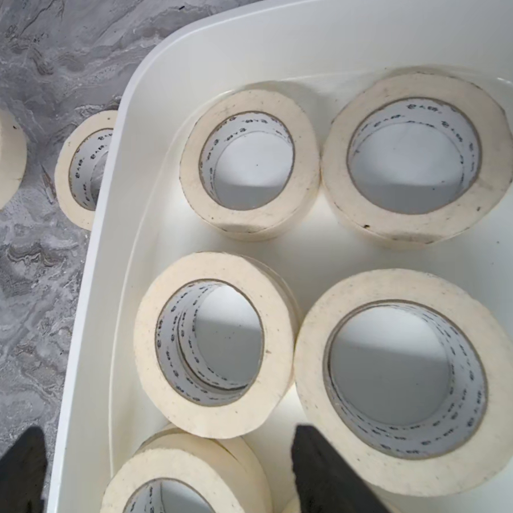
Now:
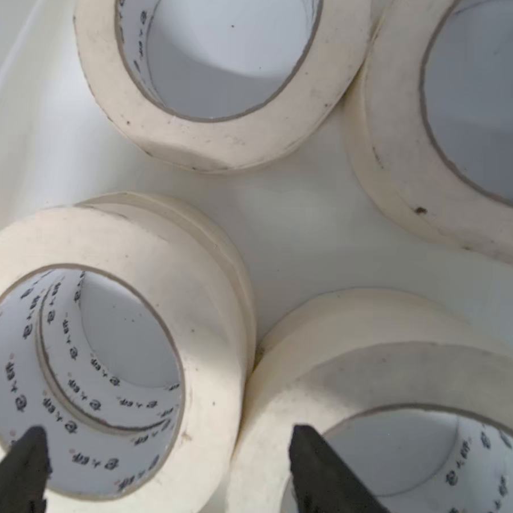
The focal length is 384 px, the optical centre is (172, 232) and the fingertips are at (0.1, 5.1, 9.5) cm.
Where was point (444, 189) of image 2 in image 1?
[374, 213]
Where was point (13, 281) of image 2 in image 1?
[170, 295]
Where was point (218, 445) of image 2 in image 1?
[285, 352]
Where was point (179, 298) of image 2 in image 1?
[253, 283]
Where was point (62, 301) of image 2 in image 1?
[188, 325]
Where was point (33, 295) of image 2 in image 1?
[175, 313]
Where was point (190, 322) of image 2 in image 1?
[259, 292]
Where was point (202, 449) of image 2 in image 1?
[277, 356]
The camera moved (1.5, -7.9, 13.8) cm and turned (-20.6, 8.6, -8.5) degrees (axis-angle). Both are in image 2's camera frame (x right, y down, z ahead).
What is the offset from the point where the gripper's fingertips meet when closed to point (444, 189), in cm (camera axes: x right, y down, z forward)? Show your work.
Match in image 1: (374, 213)
Lens distortion: small
Without the rotation = (374, 213) rotated by (20.6, -8.6, 8.5) degrees = (327, 100)
Shift in x = 327 - 444 = -117 px
Pixels from centre = 327 - 172 = 155 px
Depth = (focal length * move right - pixels from centre * move ahead) / shift = (384 * 1.5 - 155 * 13.8) / (-117) = (576 - 2139) / (-117) = -1563 / (-117) = 13.4 cm
Right of the camera = (x - centre x) * depth / focal length = (444 - 172) * 13.4 / 384 = 9.5 cm
Down from the camera = (y - centre y) * depth / focal length = (189 - 232) * 13.4 / 384 = -1.5 cm
From the fingertips = (right, down, depth) - fingertips = (9.5, -1.5, 13.4) - (0.1, 5.1, 9.5) = (9.4, -6.6, 3.9) cm
Between the fingers? no
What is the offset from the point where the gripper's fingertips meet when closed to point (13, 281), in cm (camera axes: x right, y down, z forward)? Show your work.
Match in image 1: (170, 295)
Lens distortion: small
Without the rotation = (170, 295) rotated by (20.6, -8.6, 8.5) degrees = (112, 150)
Shift in y = 150 - 281 = -131 px
Pixels from centre = 150 - 232 = -82 px
Depth = (focal length * move down - pixels from centre * move ahead) / shift = (384 * (-7.9) - (-82) * 13.8) / (-131) = (-3033.6 - (-1131.6)) / (-131) = -1902 / (-131) = 14.5 cm
Right of the camera ~ -6.0 cm
Down from the camera ~ 1.7 cm
From the fingertips = (right, down, depth) - fingertips = (-6.0, 1.7, 14.5) - (0.1, 5.1, 9.5) = (-6.1, -3.4, 5.0) cm
Between the fingers? no
